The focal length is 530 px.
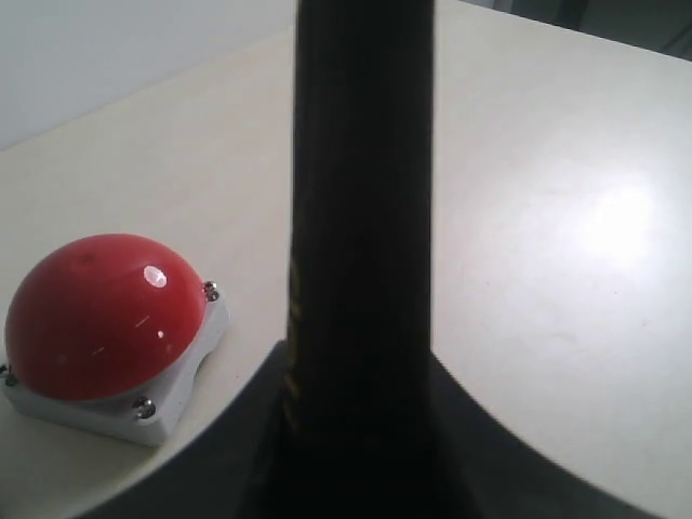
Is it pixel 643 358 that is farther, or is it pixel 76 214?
pixel 76 214

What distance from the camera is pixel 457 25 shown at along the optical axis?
0.70 meters

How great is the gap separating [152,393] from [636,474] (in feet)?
0.77

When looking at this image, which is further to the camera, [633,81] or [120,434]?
[633,81]

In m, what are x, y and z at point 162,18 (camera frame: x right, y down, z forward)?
(-0.176, -0.210, 0.521)

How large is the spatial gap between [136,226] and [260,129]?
15.5 centimetres

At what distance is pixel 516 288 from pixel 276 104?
0.956 feet

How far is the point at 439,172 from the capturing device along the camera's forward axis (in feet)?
1.46

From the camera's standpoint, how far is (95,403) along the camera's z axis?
24.1 cm

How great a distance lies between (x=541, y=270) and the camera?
36.3 centimetres

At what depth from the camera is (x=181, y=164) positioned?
430 mm

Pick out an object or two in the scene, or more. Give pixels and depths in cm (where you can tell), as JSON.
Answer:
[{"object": "red dome", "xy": [103, 313], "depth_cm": 22.5}, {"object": "handle", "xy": [362, 217]}]

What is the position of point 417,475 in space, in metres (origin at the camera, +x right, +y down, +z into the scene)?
(0.009, 0.030, 0.068)

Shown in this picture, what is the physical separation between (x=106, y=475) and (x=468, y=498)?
0.770 ft

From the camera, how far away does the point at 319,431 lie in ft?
0.25

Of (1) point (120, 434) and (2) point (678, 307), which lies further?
(2) point (678, 307)

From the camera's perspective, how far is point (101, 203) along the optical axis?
38.8cm

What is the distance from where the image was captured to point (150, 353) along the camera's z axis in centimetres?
23.5
